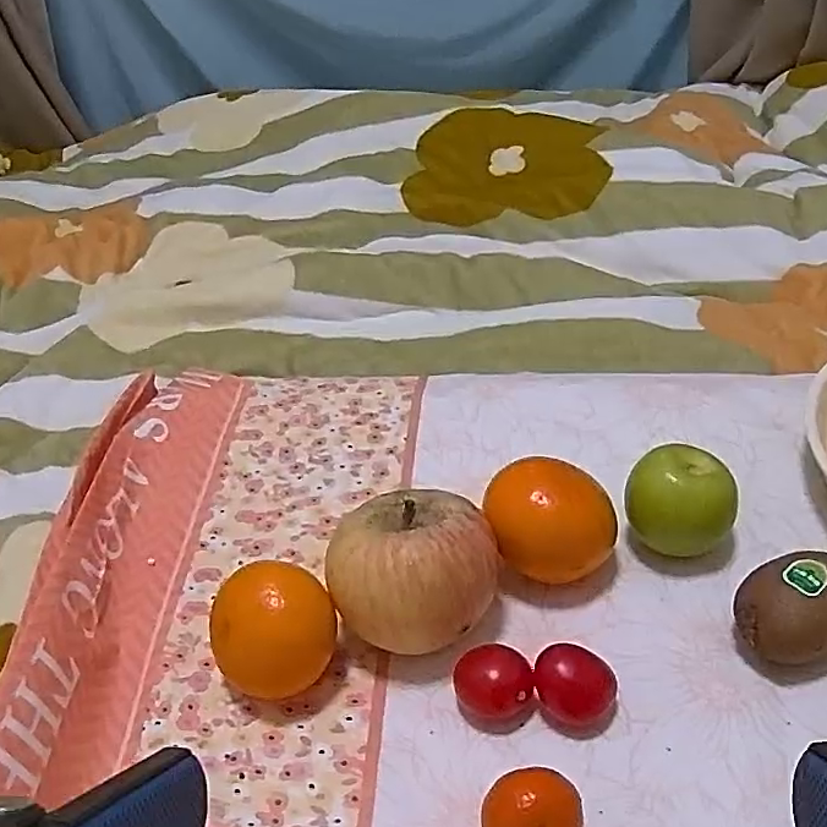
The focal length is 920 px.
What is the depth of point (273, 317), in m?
0.921
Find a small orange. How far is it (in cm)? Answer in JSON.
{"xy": [530, 816], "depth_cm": 31.5}
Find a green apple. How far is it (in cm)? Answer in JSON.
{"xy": [680, 500], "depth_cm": 40.5}
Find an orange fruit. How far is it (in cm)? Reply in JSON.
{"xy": [551, 518], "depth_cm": 39.4}
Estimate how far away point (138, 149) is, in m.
1.259
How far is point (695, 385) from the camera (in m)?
0.526
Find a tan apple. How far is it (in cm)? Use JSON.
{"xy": [415, 562], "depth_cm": 36.0}
